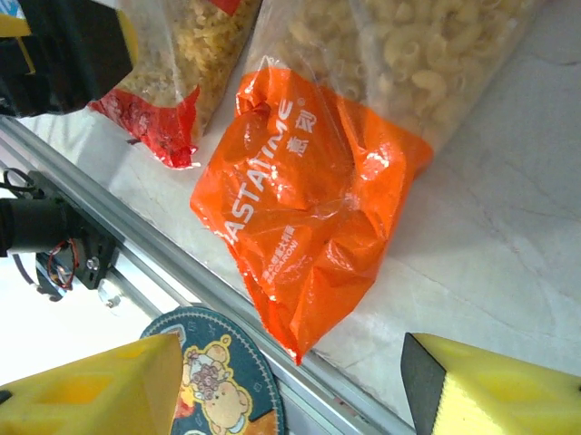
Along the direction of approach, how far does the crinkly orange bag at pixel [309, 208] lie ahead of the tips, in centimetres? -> 14.8
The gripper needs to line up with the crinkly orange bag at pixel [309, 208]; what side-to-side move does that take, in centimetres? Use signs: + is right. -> +1.3
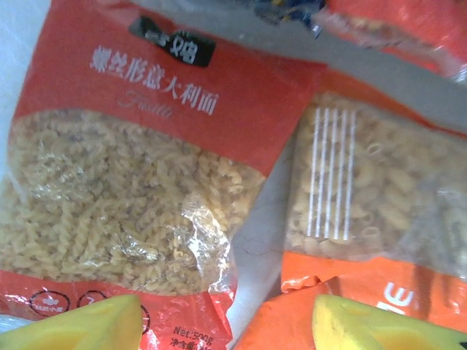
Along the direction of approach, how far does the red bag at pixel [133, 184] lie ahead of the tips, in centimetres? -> 10.1
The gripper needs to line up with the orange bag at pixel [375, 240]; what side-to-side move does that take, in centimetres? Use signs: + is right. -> +9.0
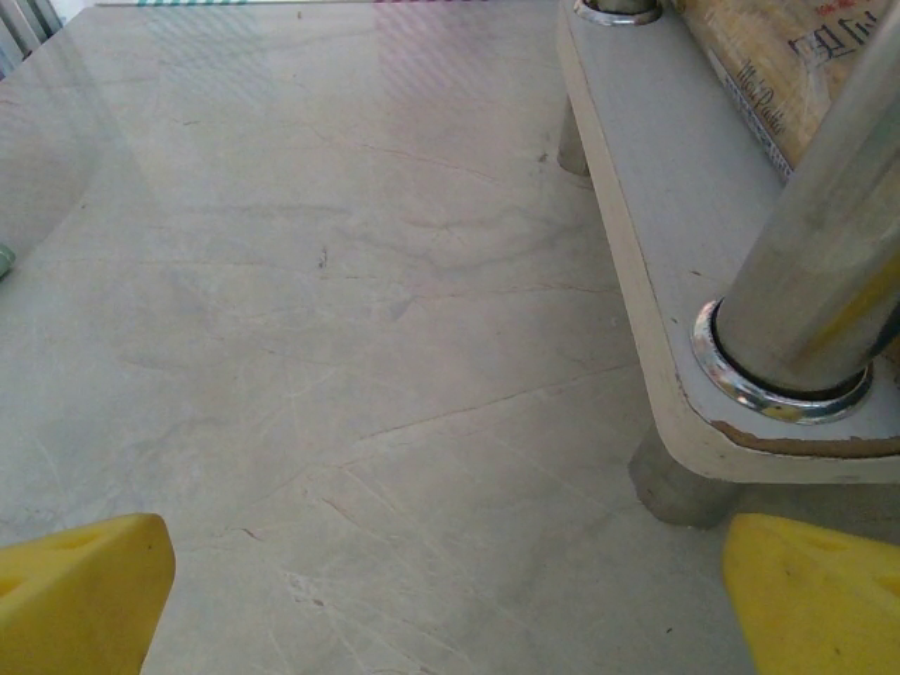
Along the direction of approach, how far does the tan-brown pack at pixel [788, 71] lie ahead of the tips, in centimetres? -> 7.8
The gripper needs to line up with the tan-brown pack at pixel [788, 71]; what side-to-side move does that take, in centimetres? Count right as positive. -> +8.3
